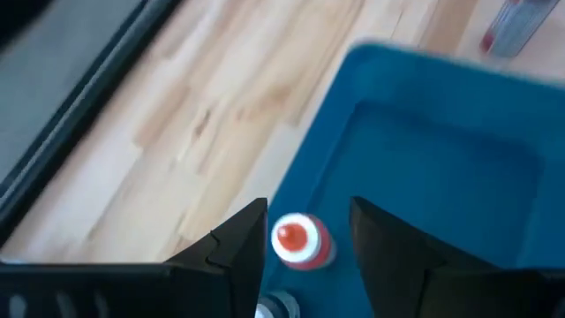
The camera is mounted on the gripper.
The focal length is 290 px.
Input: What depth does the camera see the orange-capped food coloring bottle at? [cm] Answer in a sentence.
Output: The orange-capped food coloring bottle lies at roughly 15.4 cm from the camera.
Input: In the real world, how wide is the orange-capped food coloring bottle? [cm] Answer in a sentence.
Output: The breadth of the orange-capped food coloring bottle is about 3.4 cm.
